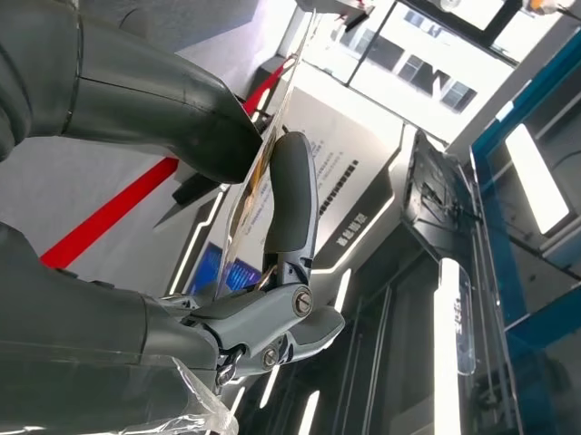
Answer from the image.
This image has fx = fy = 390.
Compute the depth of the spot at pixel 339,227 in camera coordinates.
598.6cm, roughly.
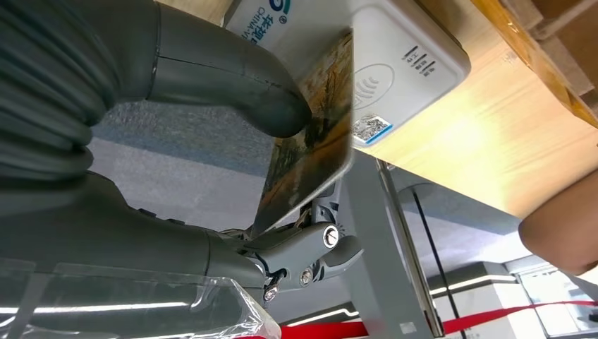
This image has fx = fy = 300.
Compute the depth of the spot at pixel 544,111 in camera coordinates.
25.1cm, roughly.
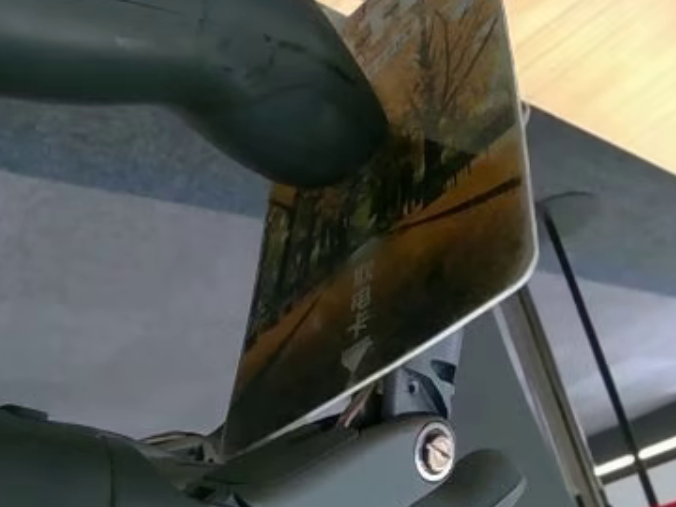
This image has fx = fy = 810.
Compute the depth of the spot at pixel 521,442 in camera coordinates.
107.3cm, roughly.
